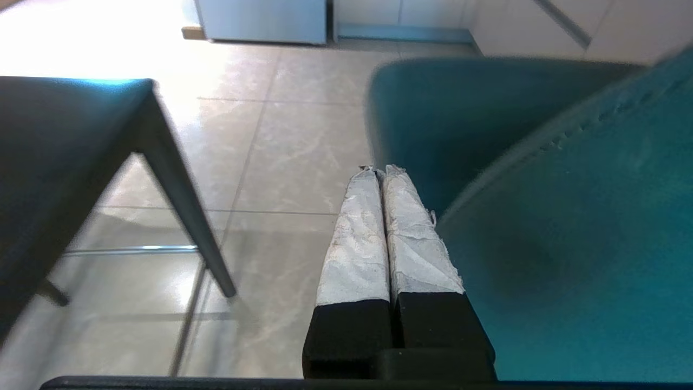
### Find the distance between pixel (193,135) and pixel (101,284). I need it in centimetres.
~61.1 centimetres

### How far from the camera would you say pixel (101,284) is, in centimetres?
~86.1 centimetres

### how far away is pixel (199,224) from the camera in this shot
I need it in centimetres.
~63.8 centimetres

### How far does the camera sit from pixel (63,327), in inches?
~30.9 inches

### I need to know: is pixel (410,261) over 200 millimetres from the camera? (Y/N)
N

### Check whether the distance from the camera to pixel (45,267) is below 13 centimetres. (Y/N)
N

